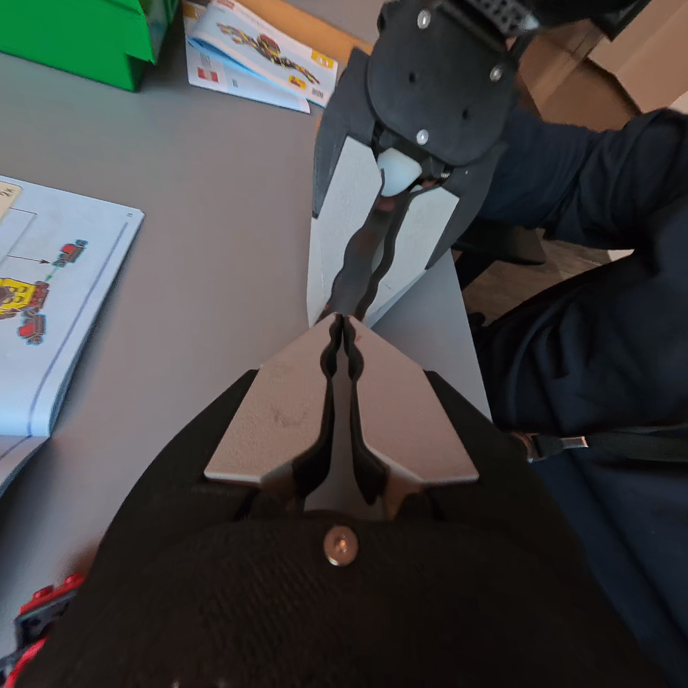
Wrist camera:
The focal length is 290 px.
<question>Between pixel (52, 477) and pixel (61, 398), what's the distance (centimetres)? A rough figure will do.</question>
<answer>Straight line: 3 cm.</answer>
<question>Between pixel (60, 350) and pixel (290, 114), what's the distance (centimetres)? A rough figure will do.</question>
<answer>Straight line: 27 cm.</answer>
<question>Between pixel (602, 125) and pixel (636, 254), what's the distance (centimetres)? A rough figure will do.</question>
<answer>Straight line: 446 cm.</answer>
<question>So which is further, pixel (679, 608) or pixel (602, 125)?</question>
<answer>The more distant is pixel (602, 125).</answer>
